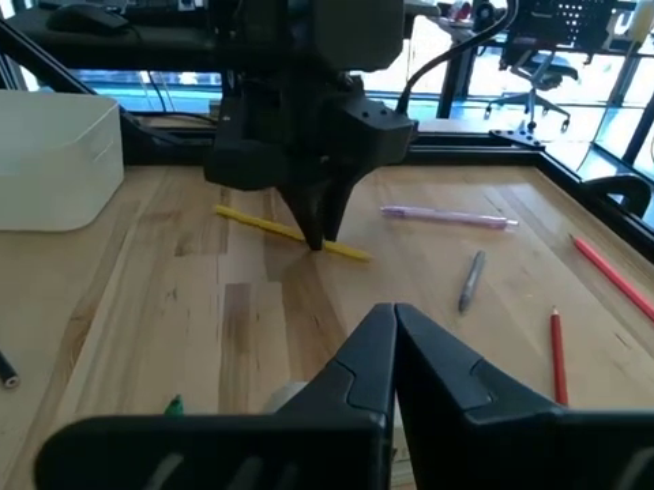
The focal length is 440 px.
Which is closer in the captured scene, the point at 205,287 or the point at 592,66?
the point at 205,287

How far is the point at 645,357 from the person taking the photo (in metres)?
0.312

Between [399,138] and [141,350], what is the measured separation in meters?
0.231

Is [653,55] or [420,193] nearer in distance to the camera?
[420,193]

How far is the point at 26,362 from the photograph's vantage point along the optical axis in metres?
0.285

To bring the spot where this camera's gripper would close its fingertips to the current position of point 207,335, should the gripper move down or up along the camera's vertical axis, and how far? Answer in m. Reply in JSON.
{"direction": "down", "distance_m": 0.044}

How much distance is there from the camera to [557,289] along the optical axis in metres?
0.374

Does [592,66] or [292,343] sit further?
[592,66]

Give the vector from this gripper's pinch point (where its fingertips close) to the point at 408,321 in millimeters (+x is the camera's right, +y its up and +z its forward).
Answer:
(-1, 3, -16)

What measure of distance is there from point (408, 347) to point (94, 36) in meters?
0.869

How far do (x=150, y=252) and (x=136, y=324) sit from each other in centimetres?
8.8

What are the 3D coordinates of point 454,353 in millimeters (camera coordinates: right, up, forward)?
(22, -19, 76)

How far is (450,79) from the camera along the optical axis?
2.581 meters

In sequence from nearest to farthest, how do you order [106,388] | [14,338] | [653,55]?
[106,388] < [14,338] < [653,55]

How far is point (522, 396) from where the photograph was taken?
0.198 ft

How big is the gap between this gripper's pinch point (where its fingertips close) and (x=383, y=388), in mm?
45

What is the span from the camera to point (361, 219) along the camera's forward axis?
45.2 cm

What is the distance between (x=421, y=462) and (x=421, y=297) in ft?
0.938

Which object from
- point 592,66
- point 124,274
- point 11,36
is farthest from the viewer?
point 592,66

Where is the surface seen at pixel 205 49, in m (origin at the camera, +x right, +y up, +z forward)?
(-0.214, 0.346, 0.794)

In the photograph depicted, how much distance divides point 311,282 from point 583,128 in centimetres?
375.9

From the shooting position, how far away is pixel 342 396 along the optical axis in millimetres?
62

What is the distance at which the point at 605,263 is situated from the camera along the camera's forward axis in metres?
0.402

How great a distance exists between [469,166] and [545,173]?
0.105 m

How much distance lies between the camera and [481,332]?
32.6 centimetres

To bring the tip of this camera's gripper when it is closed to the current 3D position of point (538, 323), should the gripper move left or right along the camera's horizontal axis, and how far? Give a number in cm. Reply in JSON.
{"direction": "right", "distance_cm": 14.9}

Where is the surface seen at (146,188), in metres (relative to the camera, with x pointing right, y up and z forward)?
(-0.190, 0.060, 0.479)
